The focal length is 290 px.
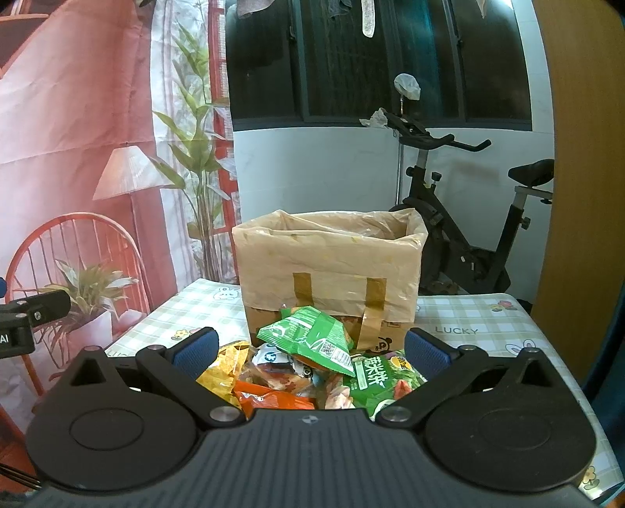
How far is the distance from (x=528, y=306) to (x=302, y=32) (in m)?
1.99

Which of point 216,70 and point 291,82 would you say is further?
point 291,82

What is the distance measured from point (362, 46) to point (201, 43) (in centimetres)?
134.5

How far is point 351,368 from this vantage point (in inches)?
13.26

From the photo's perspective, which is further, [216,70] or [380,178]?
[380,178]

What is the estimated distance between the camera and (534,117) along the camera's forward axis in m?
0.95

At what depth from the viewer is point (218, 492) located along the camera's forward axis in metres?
0.03

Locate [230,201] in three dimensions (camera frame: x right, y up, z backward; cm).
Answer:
(-29.4, 20.9, -103.4)

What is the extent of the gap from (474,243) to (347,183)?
0.81 meters

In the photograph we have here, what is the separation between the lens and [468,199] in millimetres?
1429

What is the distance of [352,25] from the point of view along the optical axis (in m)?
1.55

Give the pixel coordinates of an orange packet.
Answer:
(270, 399)

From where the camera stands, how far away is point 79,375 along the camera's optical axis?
0.206ft

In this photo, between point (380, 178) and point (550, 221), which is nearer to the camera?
point (550, 221)

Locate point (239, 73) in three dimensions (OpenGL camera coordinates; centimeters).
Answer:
(-38.7, 101.4, -133.9)

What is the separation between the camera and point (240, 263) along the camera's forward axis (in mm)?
474

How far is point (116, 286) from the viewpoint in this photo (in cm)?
60.5

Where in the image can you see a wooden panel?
[578,156]

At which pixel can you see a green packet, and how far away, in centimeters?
[313,340], 34.9 centimeters

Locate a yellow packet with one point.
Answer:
(223, 375)

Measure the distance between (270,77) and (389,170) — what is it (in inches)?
36.97

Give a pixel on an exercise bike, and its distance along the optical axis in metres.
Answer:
(458,236), 1.292 metres

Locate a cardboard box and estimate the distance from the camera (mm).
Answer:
(328, 274), 429 mm
